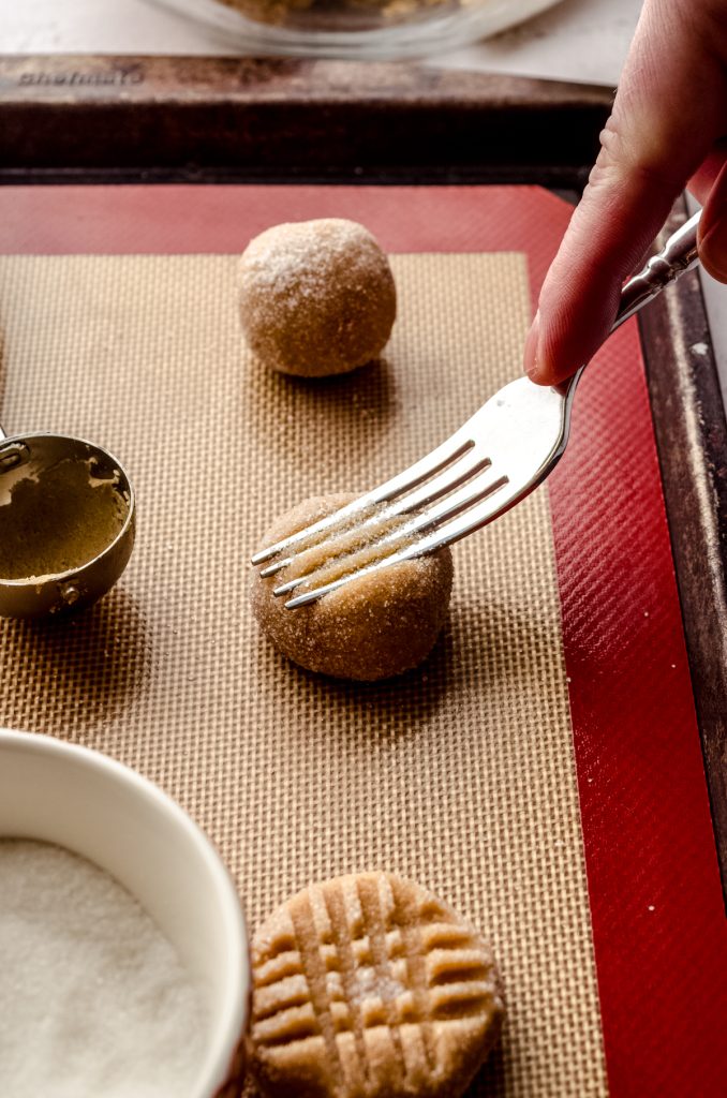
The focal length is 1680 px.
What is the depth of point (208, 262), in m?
0.393
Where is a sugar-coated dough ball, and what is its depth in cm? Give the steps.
Position in the image: (356, 609)
Edges: (251, 592), (442, 625)
Size in the image = √((442 − 251)² + (625 − 592)²) = 194 px
Actual size ≈ 3.7 cm
Distance from the camera = focal length × actual size ÷ size in the image = 1680 × 3.7 ÷ 194 = 32.0 cm
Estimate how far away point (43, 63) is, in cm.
41.5
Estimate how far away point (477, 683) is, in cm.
33.2
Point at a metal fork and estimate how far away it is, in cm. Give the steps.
Position in the image: (463, 463)
Edges: (285, 605), (697, 260)
Size in the image = √((697 − 285)² + (605 − 260)²) = 537 px
Actual size ≈ 10.7 cm
Distance from the camera = focal length × actual size ÷ size in the image = 1680 × 10.7 ÷ 537 = 33.5 cm
